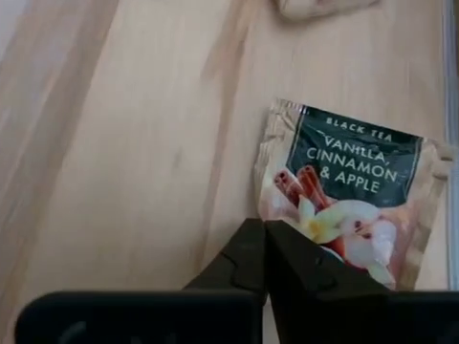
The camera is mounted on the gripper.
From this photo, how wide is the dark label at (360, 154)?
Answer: 0.032 m
